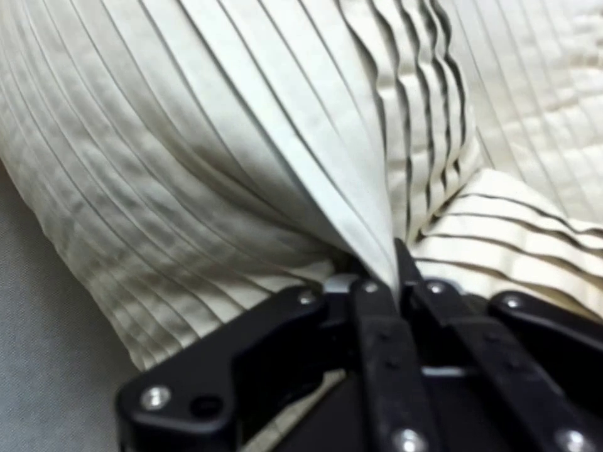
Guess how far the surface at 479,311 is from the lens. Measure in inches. About 5.0 in
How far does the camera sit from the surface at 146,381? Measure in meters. About 0.089 m
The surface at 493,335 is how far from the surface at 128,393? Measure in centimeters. About 7.5 cm
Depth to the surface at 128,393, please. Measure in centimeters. About 8.6 cm
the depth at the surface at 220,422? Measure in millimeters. About 86 mm
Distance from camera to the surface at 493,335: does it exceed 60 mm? Yes
